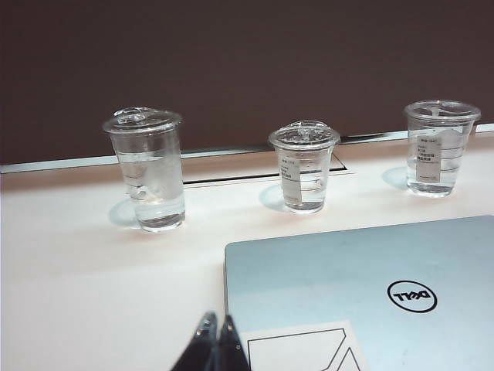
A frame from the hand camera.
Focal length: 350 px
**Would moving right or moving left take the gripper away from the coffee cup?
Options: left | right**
left

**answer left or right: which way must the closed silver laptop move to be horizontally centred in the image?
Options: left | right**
left

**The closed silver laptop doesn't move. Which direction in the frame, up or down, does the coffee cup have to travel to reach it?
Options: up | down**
down

